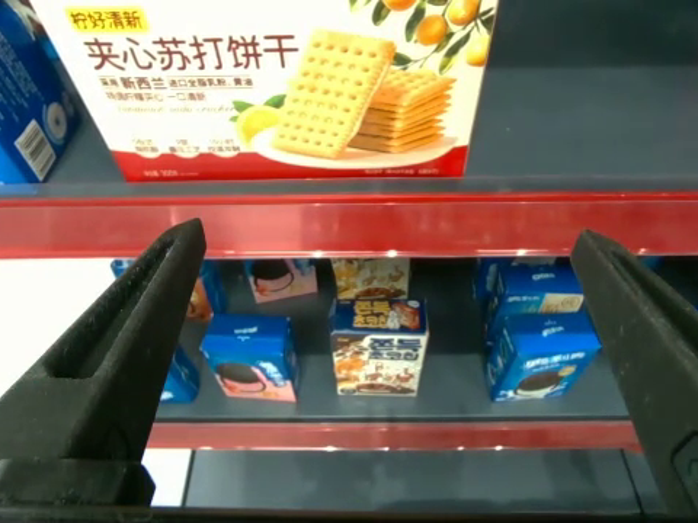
pixel (320,240) or pixel (441,391) nearer to camera

Pixel (320,240) sits closer.

what depth is pixel (483,39) at
Round it.

Approximately 0.22m.

Does pixel (239,227) or pixel (198,471) sit farther from the camera?

It's pixel (198,471).

In this picture, how far from the camera is pixel (509,196)? Round it.

I'd estimate 0.28m.

